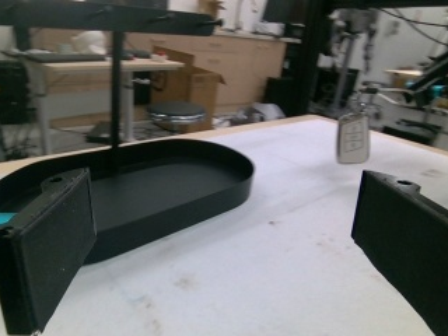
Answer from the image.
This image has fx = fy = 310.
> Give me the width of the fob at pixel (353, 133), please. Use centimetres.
4.1
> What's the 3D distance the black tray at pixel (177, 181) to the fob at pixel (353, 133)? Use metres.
0.263
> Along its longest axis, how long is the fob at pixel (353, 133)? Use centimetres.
7.3
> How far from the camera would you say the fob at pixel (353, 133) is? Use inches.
17.1
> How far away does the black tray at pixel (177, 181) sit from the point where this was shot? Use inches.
15.3
